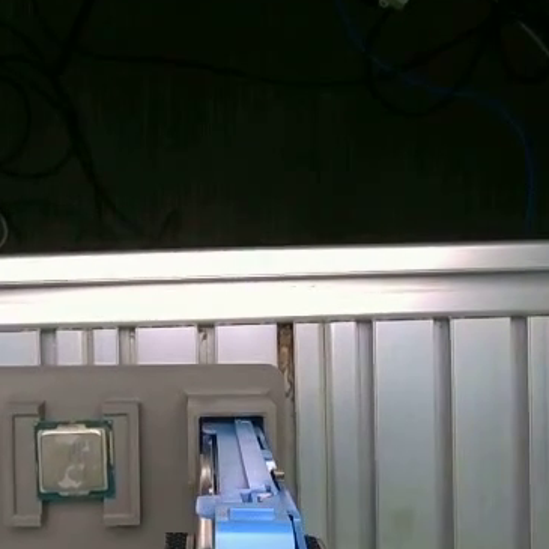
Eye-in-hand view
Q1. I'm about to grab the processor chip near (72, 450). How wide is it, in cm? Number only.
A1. 3

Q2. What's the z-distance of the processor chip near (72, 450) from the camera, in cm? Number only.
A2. 28

